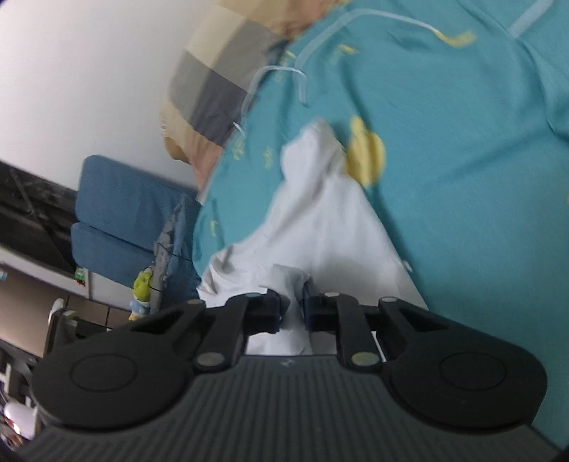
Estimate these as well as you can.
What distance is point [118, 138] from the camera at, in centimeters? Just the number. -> 92.2
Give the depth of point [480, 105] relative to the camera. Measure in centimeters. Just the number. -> 13.8
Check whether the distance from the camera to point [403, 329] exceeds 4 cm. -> Yes.
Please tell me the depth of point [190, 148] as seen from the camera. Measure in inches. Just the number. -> 29.0
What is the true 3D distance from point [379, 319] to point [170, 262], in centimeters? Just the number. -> 86.8
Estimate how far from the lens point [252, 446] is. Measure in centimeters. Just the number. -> 3.2
